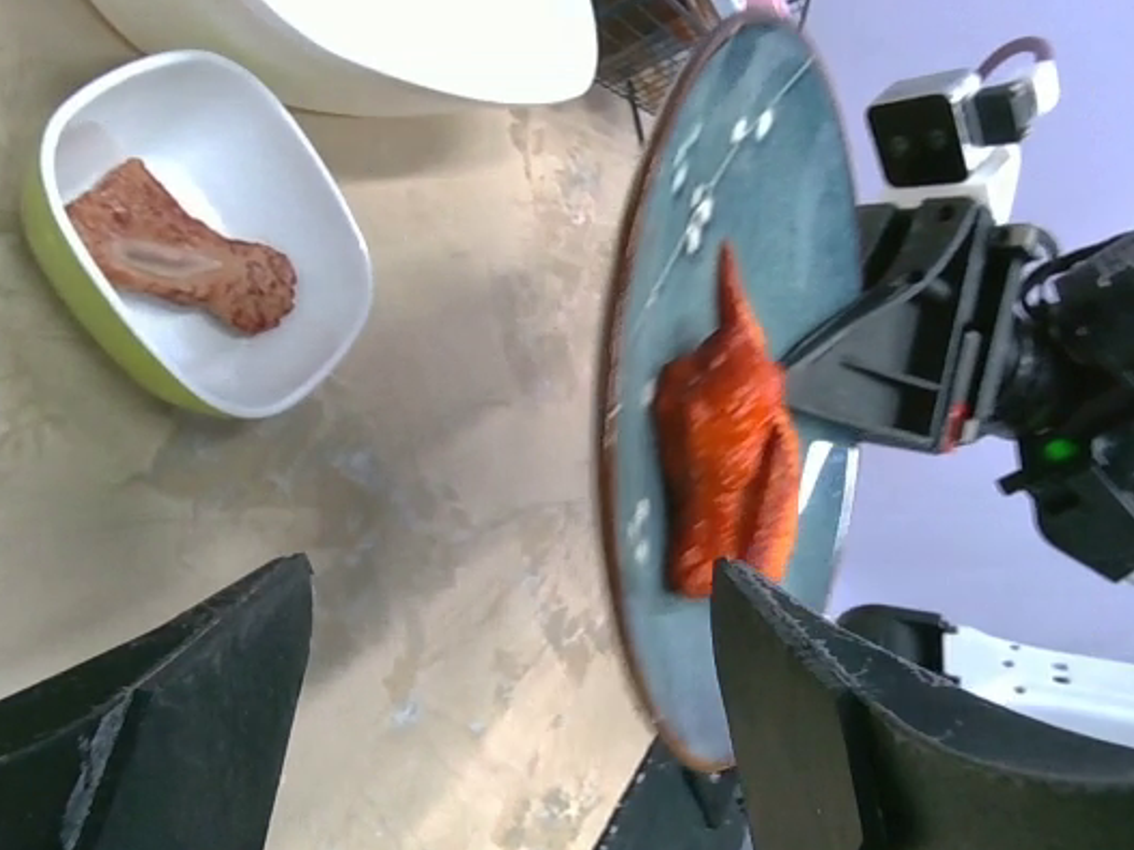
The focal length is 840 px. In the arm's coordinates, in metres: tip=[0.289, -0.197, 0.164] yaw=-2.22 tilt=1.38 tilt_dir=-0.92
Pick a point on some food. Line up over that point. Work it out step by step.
Food: pixel (149, 248)
Where the gripper would land: (54, 647)
Offset right in the picture ~ -0.009 m, after correcting for the viewing angle (in raw pixels, the point is right of the landing spot)
Offset up in the picture ~ 0.118 m
Picture right, in the arm's axes = (cos(yaw), sin(yaw)) = (cos(-2.22), sin(-2.22)) = (-0.605, -0.797)
Picture up, in the arm's axes = (-sin(yaw), cos(yaw)) = (0.797, -0.605)
Move = offset right * picture right + offset up * picture up = -0.009 * (-0.605, -0.797) + 0.118 * (0.797, -0.605) = (0.099, -0.064) m
Goal = tip + move = (0.289, -0.197) + (0.099, -0.064) = (0.388, -0.261) m
Distance to move = sqrt(0.099**2 + (-0.064)**2) = 0.118 m
Lined up before the move (within 0.02 m)? 0.118 >= 0.02, so no
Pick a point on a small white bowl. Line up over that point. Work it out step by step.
Small white bowl: pixel (188, 112)
Where the gripper would land: (54, 647)
Offset right in the picture ~ -0.013 m, after correcting for the viewing angle (in raw pixels, the point is right of the landing spot)
Offset up in the picture ~ 0.161 m
Picture right, in the arm's axes = (cos(yaw), sin(yaw)) = (cos(-2.22), sin(-2.22)) = (-0.605, -0.797)
Picture up, in the arm's axes = (-sin(yaw), cos(yaw)) = (0.797, -0.605)
Move = offset right * picture right + offset up * picture up = -0.013 * (-0.605, -0.797) + 0.161 * (0.797, -0.605) = (0.136, -0.087) m
Goal = tip + move = (0.289, -0.197) + (0.136, -0.087) = (0.425, -0.284) m
Distance to move = sqrt(0.136**2 + (-0.087)**2) = 0.161 m
Lined up before the move (within 0.02 m)? 0.161 >= 0.02, so no
